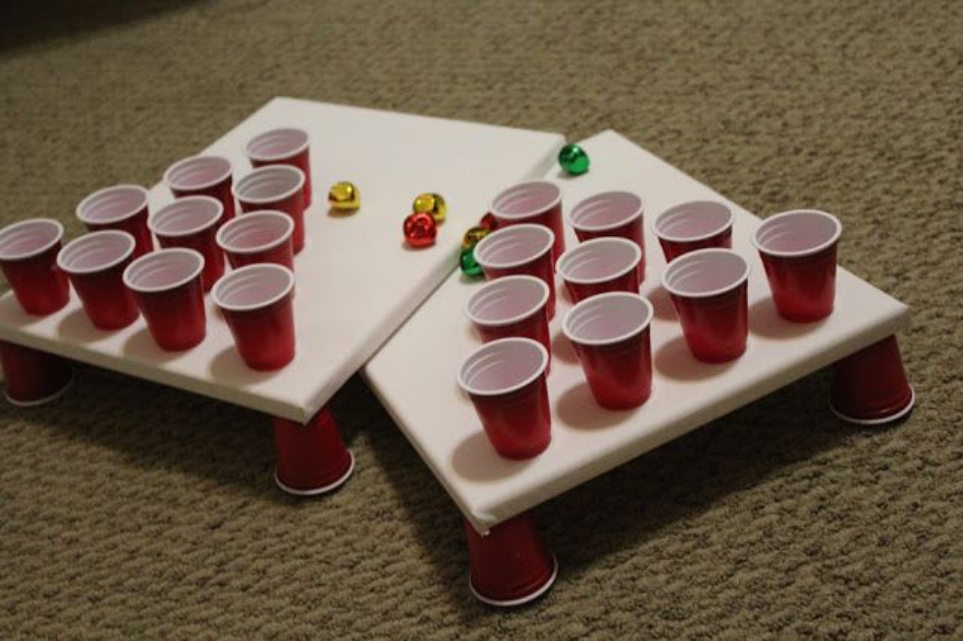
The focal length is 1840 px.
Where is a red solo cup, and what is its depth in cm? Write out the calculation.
Position in the image: (510, 394)
Edges: (495, 340), (527, 458)
Size in the image = sqrt((527 - 495)^2 + (458 - 340)^2) = 122 px
Actual size ≈ 6.3 cm
Distance = focal length * actual size / size in the image = 1840 * 6.3 / 122 = 95.0 cm
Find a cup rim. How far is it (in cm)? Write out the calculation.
Position in the image: (596, 301)
Edges: (562, 327), (653, 310)
Size in the image = sqrt((653 - 562)^2 + (327 - 310)^2) = 93 px
Actual size ≈ 5.0 cm
Distance = focal length * actual size / size in the image = 1840 * 5.0 / 93 = 98.9 cm
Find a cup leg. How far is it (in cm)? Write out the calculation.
Position in the image: (509, 563)
Edges: (467, 521), (534, 598)
Size in the image = sqrt((534 - 467)^2 + (598 - 521)^2) = 102 px
Actual size ≈ 5.3 cm
Distance = focal length * actual size / size in the image = 1840 * 5.3 / 102 = 95.6 cm
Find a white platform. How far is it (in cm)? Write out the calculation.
Position in the image: (568, 388)
Edges: (405, 429), (861, 280)
Size in the image = sqrt((861 - 405)^2 + (429 - 280)^2) = 480 px
Actual size ≈ 25.7 cm
Distance = focal length * actual size / size in the image = 1840 * 25.7 / 480 = 98.5 cm
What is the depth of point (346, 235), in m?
1.16
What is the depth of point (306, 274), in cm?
112.6
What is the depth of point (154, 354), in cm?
107.9
